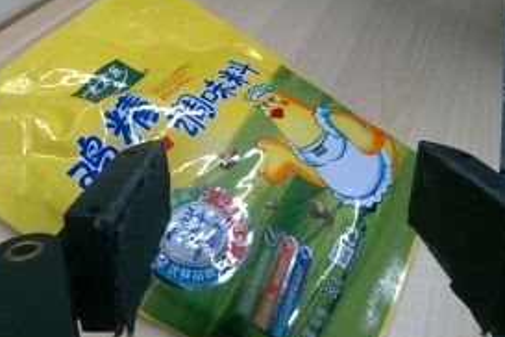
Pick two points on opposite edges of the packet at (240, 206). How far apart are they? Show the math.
True size ≈ 20.2 cm
Endpoints: (20, 56), (390, 308)
Apparent size = √((390 - 20)² + (308 - 56)²) = 448 px
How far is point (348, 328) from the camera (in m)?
0.144
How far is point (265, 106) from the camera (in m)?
0.192
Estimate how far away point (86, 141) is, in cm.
17.3
